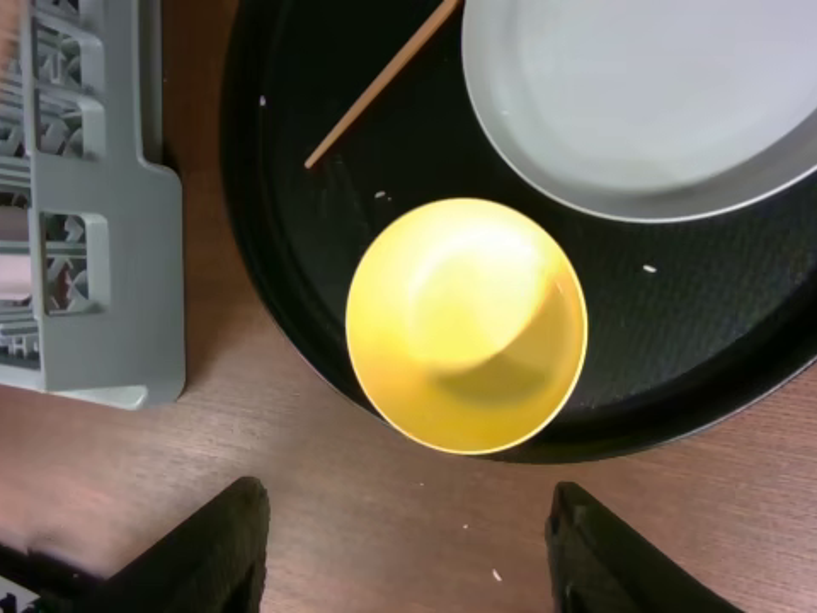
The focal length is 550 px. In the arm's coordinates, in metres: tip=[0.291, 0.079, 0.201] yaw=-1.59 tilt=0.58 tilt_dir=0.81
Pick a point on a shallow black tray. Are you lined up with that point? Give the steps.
Shallow black tray: pixel (777, 271)
Where the gripper would land: (569, 367)
Error right in the image ≈ 0.082 m
Error up in the image ≈ 0.043 m
Image right, in the arm's axes = (cos(yaw), sin(yaw)) = (cos(-1.59), sin(-1.59)) = (-0.019, -1.000)
Image up, in the arm's axes = (-sin(yaw), cos(yaw)) = (1.000, -0.019)
Move = error right × image right + error up × image up = 0.082 × (-0.019, -1.000) + 0.043 × (1.000, -0.019) = (0.041, -0.083) m
New position = tip + move = (0.291, 0.079) + (0.041, -0.083) = (0.332, -0.004) m
Distance to move = √(0.041² + (-0.083)²) = 0.093 m
Lined up (within 0.02 m)? 0.093 ≥ 0.02, so no
